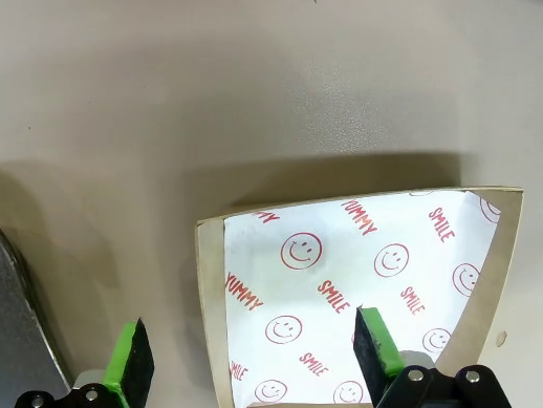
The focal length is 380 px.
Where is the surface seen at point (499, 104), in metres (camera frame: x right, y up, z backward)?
(0.113, 0.049, -0.161)

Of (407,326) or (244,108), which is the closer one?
(244,108)

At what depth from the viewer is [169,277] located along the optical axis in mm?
163

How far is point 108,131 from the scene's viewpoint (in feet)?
0.45

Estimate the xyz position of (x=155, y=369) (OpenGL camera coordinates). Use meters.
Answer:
(-0.060, -0.087, -0.180)

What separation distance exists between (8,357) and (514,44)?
0.31 m

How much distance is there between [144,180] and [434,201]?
12.6 centimetres

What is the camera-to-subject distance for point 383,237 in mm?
165

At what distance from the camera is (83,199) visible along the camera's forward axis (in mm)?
145

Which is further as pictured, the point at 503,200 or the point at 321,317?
the point at 321,317

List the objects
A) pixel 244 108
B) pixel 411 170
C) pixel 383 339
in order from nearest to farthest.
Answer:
pixel 383 339 < pixel 244 108 < pixel 411 170

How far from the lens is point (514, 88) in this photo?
0.16 metres

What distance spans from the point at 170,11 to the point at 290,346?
16.1cm

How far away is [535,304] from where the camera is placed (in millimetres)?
218

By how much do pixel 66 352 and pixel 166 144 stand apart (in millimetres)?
125

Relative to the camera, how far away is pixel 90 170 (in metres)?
0.14

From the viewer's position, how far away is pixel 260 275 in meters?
0.17

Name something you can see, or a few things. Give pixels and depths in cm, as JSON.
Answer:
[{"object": "empty lined box", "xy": [360, 292], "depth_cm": 17.5}]
